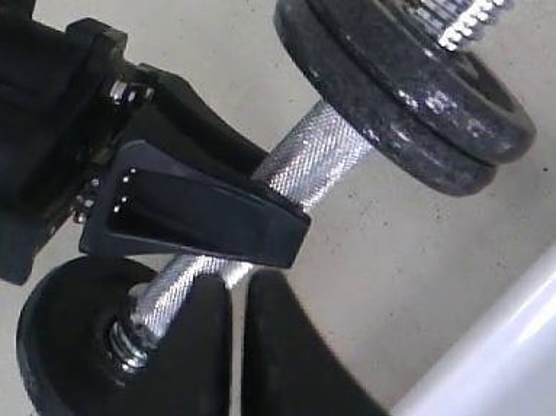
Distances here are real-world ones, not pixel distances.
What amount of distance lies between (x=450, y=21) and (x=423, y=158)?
3.8cm

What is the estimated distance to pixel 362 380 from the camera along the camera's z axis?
28.9 cm

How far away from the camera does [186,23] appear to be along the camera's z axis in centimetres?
39.8

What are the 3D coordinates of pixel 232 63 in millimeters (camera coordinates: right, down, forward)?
(-23, -76, 368)

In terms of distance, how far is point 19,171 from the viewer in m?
0.22

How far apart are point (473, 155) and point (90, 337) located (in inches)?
5.99

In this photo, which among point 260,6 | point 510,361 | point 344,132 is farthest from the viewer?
point 260,6

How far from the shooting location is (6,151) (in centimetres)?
23.0

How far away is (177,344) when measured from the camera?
93 millimetres

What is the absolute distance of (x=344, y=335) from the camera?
298 millimetres

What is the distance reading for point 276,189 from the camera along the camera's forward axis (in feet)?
0.72

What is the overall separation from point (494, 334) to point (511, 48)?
4.13 inches

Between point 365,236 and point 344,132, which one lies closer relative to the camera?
point 344,132

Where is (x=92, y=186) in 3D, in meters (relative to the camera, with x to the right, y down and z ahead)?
(-0.063, -0.007, 0.240)

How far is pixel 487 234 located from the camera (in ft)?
0.87

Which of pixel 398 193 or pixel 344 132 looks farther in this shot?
pixel 398 193

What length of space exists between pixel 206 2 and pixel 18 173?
0.667ft

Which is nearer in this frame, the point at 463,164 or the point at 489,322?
the point at 463,164

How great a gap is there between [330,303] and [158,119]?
0.12 m

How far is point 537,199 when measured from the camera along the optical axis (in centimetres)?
25.6

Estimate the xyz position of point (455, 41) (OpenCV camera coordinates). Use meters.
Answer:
(0.047, -0.044, 0.188)

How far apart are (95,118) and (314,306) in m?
0.13

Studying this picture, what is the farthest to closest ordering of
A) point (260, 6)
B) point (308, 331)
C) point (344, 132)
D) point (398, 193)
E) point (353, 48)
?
point (260, 6)
point (398, 193)
point (344, 132)
point (353, 48)
point (308, 331)
